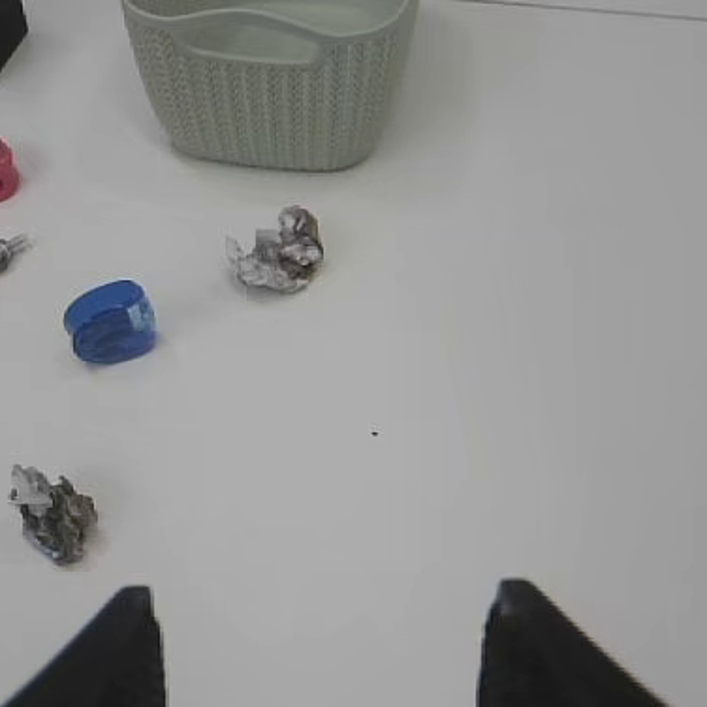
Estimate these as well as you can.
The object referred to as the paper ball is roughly 1.5 inches long.
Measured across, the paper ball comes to 1.1 inches.
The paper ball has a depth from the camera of 14.5 inches.
